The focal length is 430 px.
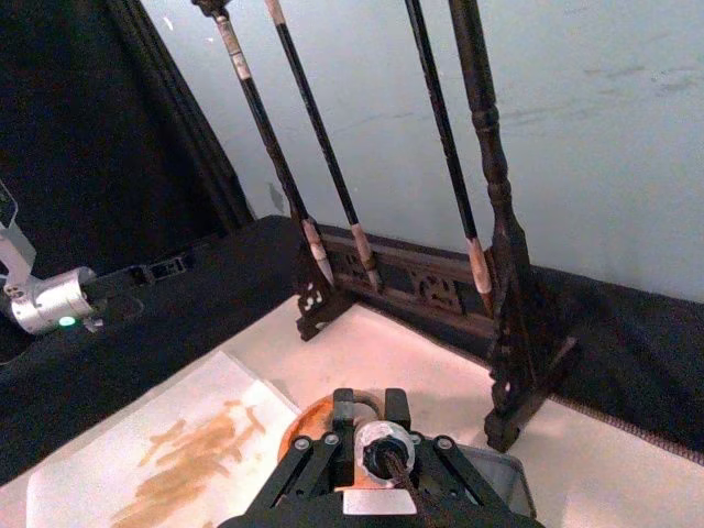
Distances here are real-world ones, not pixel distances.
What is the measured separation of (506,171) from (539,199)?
202 millimetres

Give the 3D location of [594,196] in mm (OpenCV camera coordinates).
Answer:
(208, -58, 364)

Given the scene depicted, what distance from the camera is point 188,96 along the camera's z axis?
1026 millimetres

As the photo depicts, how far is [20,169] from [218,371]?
0.748 meters

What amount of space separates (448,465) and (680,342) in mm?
266

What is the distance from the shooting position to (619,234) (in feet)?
1.192

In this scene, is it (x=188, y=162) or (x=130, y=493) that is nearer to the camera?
(x=130, y=493)

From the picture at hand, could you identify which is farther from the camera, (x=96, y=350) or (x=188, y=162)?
(x=188, y=162)

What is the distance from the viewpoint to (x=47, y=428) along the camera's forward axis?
527mm

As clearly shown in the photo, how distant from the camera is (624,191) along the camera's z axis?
0.341 m

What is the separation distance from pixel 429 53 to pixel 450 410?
0.248 meters

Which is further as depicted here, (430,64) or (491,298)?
(491,298)

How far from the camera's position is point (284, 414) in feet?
1.273

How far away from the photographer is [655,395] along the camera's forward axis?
27.5 centimetres

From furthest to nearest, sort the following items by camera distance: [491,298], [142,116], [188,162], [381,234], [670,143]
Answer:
[188,162]
[142,116]
[381,234]
[670,143]
[491,298]

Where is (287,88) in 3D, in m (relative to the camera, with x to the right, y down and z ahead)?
(-0.096, -0.275, 0.674)

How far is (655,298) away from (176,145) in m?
1.025

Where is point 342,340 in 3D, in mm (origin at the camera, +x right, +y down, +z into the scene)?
(-7, 82, 465)

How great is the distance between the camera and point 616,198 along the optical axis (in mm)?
349

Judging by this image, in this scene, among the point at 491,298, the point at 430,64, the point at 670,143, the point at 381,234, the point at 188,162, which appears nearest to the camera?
the point at 430,64

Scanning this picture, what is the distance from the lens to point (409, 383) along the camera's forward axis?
371 mm

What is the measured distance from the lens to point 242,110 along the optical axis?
85.3 centimetres

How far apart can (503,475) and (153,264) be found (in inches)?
15.46
